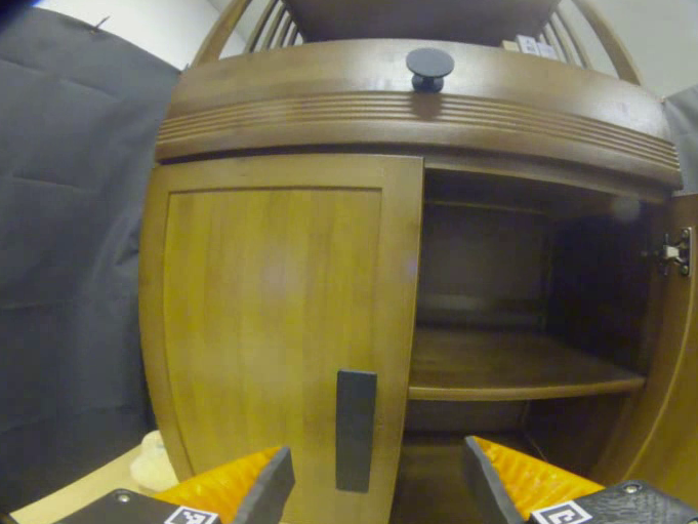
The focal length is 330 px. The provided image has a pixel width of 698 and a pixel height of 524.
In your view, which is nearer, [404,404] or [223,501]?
[223,501]

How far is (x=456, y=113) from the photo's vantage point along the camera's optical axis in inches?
10.76

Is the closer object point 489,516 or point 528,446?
point 489,516

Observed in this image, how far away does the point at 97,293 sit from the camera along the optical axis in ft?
3.001

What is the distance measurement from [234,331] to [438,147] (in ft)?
0.925

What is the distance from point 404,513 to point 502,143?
59.5 centimetres

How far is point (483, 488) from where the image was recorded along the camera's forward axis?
9.2 centimetres

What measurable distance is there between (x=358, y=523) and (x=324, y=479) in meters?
0.106

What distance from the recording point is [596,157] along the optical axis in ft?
0.812

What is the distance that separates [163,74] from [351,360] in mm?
1653

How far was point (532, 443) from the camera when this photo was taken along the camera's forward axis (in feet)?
1.732

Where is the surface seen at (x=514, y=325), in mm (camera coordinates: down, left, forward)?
(153, -358, 635)

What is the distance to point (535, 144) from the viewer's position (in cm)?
26.1

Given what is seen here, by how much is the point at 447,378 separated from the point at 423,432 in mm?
478

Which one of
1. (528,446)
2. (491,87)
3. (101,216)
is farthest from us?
(101,216)

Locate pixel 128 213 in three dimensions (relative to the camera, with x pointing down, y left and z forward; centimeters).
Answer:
(-22.7, 86.6, 106.9)

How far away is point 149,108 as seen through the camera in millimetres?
1100

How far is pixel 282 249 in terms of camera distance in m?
0.300

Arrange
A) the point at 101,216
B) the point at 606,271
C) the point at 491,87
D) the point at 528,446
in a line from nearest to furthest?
the point at 491,87, the point at 606,271, the point at 528,446, the point at 101,216

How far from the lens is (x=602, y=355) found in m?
0.357

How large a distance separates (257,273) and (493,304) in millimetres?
531

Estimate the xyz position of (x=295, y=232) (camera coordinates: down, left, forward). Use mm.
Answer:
(-31, 49, 299)

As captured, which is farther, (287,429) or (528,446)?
(528,446)
